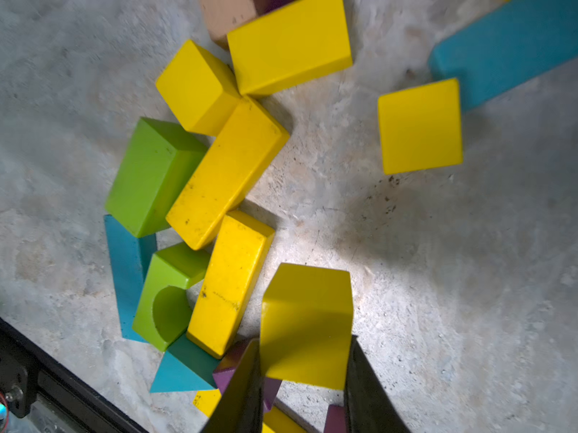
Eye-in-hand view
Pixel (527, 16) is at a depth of 94 mm.
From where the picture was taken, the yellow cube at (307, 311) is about 79 mm away.
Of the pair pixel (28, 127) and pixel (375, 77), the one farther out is pixel (28, 127).
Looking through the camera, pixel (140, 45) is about 164 mm away.
